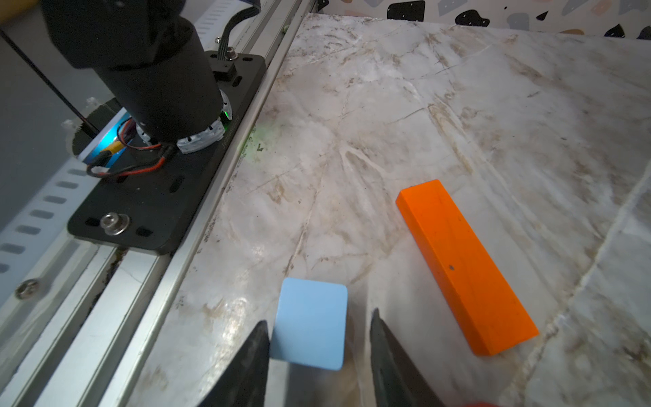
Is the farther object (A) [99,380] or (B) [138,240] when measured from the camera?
(B) [138,240]

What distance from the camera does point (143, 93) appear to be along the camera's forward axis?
0.135 m

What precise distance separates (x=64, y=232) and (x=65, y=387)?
85 mm

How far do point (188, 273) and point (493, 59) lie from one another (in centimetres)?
34.4

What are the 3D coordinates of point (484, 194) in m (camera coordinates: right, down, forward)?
(0.116, -0.005, 0.162)

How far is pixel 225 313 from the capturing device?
12.5cm

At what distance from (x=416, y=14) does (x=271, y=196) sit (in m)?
0.381

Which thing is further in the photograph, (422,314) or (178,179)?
(178,179)

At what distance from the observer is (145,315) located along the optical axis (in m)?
0.125

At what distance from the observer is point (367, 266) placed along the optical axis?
137 millimetres

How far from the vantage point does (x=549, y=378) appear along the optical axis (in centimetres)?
11.0

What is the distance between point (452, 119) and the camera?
0.659 ft

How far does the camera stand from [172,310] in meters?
0.126

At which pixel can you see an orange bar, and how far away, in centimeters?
[465, 268], 12.2 centimeters

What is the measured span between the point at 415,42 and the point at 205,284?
0.313 meters

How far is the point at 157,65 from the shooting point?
0.127 meters

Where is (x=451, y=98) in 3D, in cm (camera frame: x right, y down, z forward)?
(12.3, -9.1, 21.5)

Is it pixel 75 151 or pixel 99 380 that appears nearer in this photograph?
pixel 99 380
